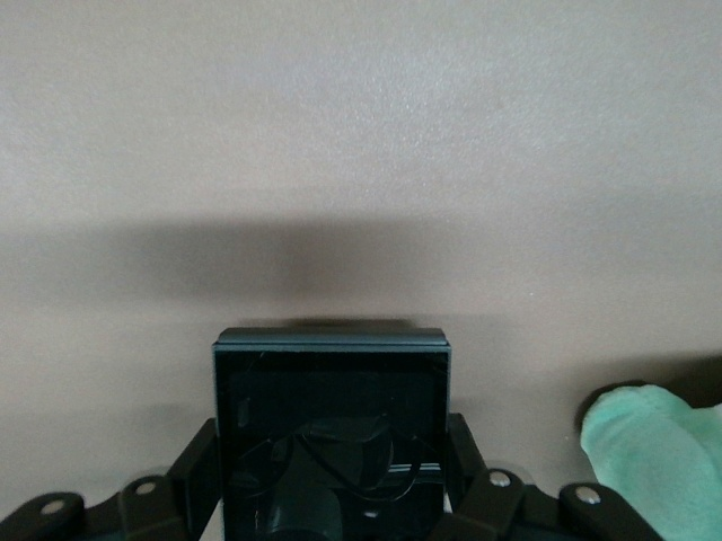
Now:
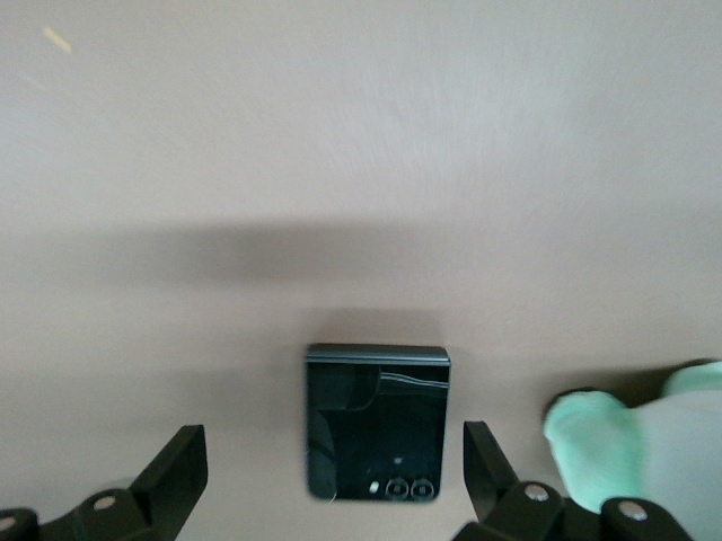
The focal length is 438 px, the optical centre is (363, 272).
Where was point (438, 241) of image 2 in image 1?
[435, 191]
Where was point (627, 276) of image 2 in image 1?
[684, 234]
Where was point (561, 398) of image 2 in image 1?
[602, 396]
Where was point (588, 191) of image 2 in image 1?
[633, 119]
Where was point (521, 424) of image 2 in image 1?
[547, 431]
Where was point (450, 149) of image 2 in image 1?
[450, 64]
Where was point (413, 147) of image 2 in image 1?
[400, 62]
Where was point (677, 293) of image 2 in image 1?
out of view
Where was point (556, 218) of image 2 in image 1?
[591, 156]
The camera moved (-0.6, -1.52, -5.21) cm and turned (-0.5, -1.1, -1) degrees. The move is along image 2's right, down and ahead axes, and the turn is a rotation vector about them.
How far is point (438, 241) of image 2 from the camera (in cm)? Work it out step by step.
Match in image 1: (435, 191)
Lens distortion: small
Without the rotation = (435, 191) rotated by (0.5, 1.1, 1) degrees = (445, 188)
Parallax in y = 188 − 241 = -53 px
Pixels from centre = 188 − 272 = -84 px
Depth = (focal length × move down − pixels from centre × move ahead) ÷ parallax = (438 × (-1.52) − (-84) × (-5.21)) ÷ (-53) = (-665.76 − 437.64) ÷ (-53) = -1103.4 ÷ (-53) = 20.8 cm
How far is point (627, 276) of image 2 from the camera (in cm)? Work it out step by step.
Match in image 1: (684, 234)
Lens distortion: small
Without the rotation = (684, 234) rotated by (0.5, 1.1, 1) degrees = (698, 235)
Parallax in x = 698 − 627 = 71 px
Pixels from centre = 698 − 363 = 335 px
Depth = (focal length × move right − pixels from centre × move ahead) ÷ parallax = (438 × (-0.6) − 335 × (-5.21)) ÷ 71 = (-262.8 − (-1745.35)) ÷ 71 = 1482.55 ÷ 71 = 20.9 cm
